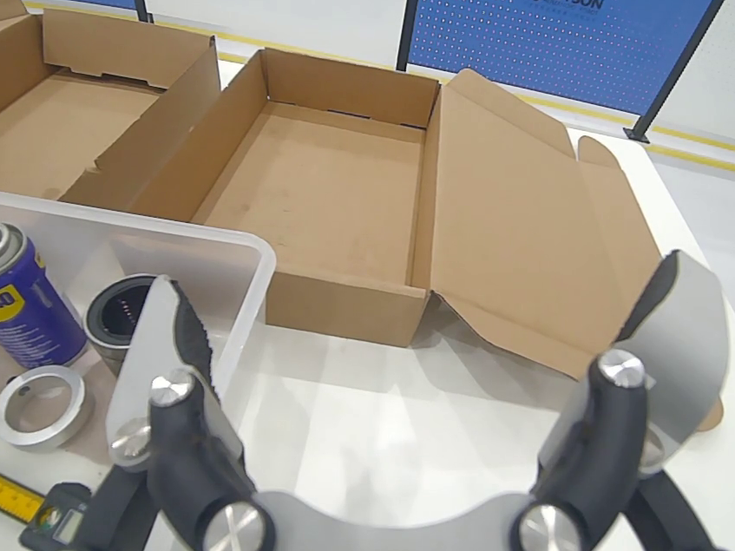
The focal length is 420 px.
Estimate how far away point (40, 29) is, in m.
0.456
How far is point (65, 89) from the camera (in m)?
0.460
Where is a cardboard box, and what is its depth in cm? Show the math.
Pixel: (384, 187)
Endpoints: (108, 151), (656, 247)
Apparent span = √((656 - 108)² + (247 - 151)²) = 556 px
True span ≈ 52.8 cm
Distance = focal length × true span / apparent span = 420 × 52.8 / 556 = 39.9 cm
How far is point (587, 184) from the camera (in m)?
0.495
